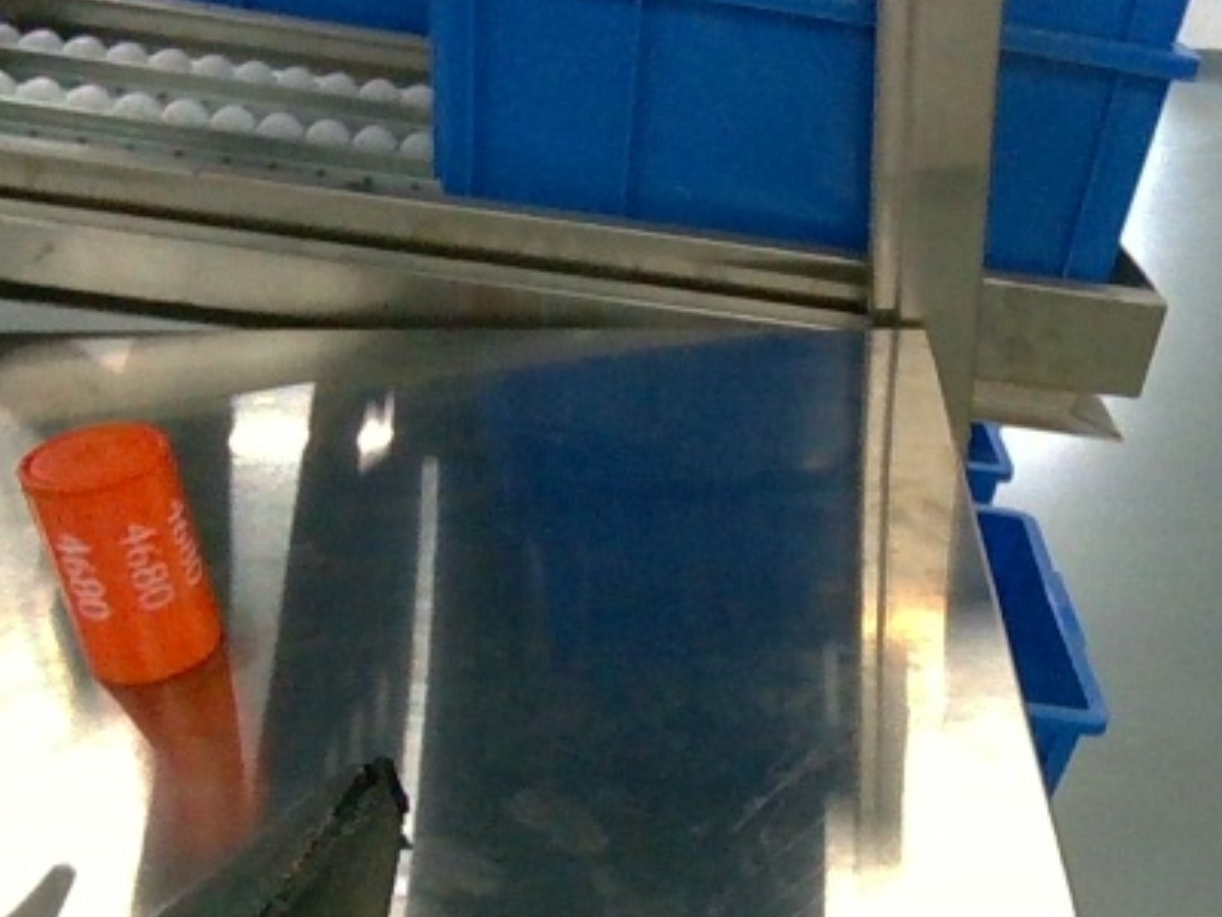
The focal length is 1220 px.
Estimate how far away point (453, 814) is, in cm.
39.1
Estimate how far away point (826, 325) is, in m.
0.76
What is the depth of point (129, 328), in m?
0.77
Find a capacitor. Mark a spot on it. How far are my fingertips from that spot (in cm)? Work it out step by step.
Where the fingertips would meet: pixel (886, 795), depth ≈ 10.1 cm
Capacitor: pixel (126, 557), depth ≈ 41.7 cm
Forward = object depth - fingertip depth = 41.7 - 10.1 = 31.6 cm
Right of the fingertips ≈ -23.3 cm
Down from the fingertips ≈ -1.0 cm
Straight-line distance = √(forward² + right² + down²) = √(31.6² + (-23.3)² + (-1.0)²) = 39.3 cm
